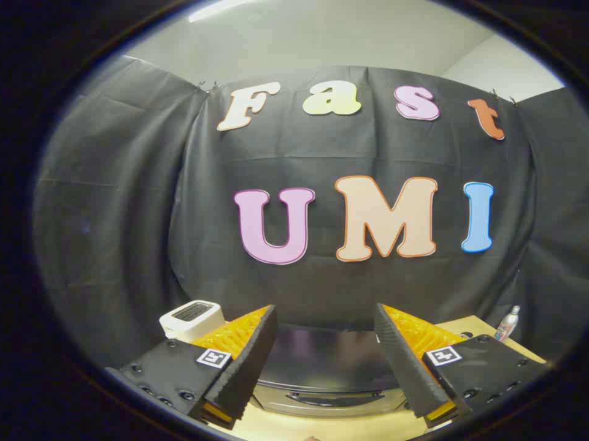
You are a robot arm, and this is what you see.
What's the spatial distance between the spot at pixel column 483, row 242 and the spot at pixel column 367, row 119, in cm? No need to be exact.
71 cm

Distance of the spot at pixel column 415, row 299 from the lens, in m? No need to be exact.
0.58 m

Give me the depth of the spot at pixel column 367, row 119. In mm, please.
630 mm

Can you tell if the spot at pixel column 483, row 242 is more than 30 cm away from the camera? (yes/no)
Yes

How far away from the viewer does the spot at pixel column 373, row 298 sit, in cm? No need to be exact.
62 cm

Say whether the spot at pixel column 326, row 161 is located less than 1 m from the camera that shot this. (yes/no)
Yes

